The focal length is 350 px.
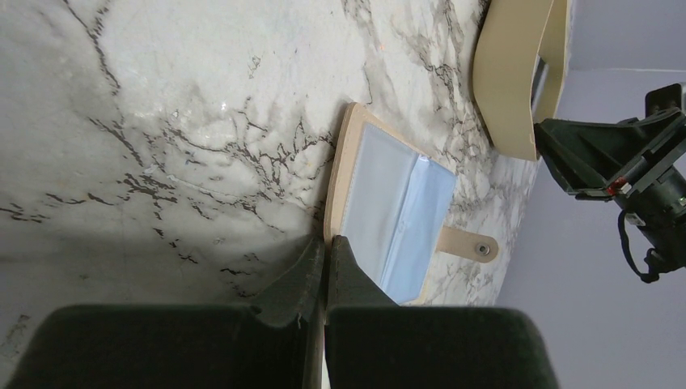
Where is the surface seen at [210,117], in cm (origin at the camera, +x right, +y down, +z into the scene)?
(-3.8, -2.3, 9.8)

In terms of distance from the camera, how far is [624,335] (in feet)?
2.110

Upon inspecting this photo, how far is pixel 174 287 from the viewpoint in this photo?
0.101m

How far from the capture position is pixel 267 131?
0.380 feet

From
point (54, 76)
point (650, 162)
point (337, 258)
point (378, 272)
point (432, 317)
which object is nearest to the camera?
point (432, 317)

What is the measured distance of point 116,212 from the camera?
3.29 inches

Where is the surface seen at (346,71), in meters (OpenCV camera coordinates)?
(0.000, -0.051, 0.141)

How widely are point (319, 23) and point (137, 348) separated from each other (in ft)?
0.388

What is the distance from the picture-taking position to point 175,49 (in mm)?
85

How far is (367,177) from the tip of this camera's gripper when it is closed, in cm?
3.8

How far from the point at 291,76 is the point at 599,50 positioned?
0.865 m

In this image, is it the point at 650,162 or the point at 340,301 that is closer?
the point at 340,301

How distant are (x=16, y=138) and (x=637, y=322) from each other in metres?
0.864

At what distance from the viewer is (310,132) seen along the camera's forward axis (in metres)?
0.133

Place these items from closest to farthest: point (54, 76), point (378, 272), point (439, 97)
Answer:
1. point (54, 76)
2. point (378, 272)
3. point (439, 97)

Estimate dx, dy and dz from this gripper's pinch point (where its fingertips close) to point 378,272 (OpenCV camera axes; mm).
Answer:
(25, 23, 49)

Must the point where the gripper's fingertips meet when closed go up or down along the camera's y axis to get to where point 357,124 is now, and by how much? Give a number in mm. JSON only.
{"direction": "up", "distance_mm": 50}

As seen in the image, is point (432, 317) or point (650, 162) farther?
point (650, 162)

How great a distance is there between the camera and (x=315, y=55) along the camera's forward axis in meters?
0.125

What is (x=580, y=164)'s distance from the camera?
1.085 feet

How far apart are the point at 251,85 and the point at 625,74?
0.944 m

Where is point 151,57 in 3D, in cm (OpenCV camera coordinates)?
(-4.6, -3.3, 8.1)

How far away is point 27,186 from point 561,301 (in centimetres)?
83.6

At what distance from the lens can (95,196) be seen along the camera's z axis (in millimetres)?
79

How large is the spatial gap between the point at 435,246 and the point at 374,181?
0.127 metres

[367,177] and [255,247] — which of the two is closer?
[255,247]

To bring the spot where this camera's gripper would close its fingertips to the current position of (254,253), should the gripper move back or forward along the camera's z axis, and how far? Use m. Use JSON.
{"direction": "back", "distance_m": 0.025}
